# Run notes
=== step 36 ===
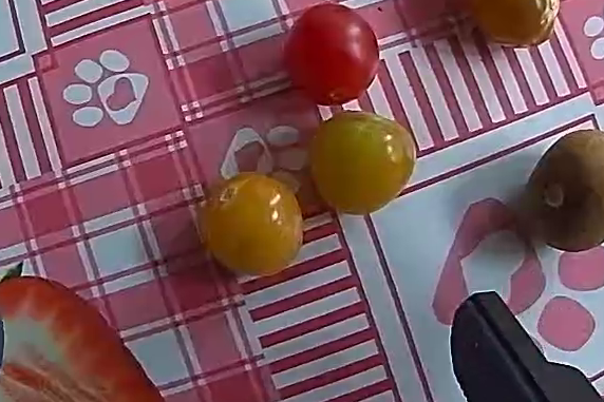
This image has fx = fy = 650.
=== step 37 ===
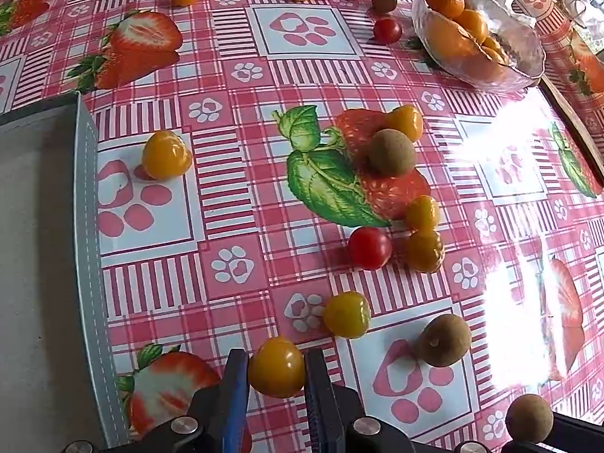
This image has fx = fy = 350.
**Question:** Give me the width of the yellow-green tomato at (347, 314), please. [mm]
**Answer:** Side to side, the width of the yellow-green tomato at (347, 314) is about 22 millimetres.

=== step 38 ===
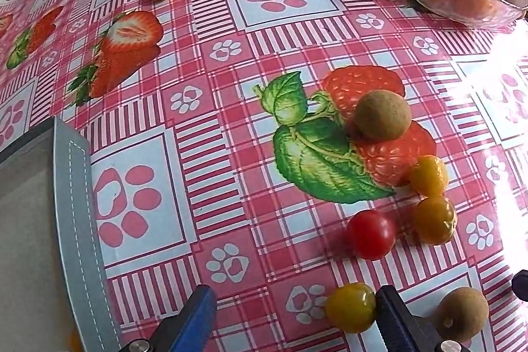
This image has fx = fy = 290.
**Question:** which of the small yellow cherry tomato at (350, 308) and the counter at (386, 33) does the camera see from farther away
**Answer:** In this photo, of the small yellow cherry tomato at (350, 308) and the counter at (386, 33), the more distant one is the counter.

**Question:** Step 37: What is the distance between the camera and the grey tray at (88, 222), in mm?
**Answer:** The z-distance from the camera to the grey tray at (88, 222) is 141 millimetres.

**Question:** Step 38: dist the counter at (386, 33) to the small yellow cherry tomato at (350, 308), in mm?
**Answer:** As the crow flies, the counter at (386, 33) to the small yellow cherry tomato at (350, 308) is 168 millimetres.

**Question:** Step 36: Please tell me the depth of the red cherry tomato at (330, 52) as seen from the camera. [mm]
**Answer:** The distance from the camera to the red cherry tomato at (330, 52) is 132 millimetres.

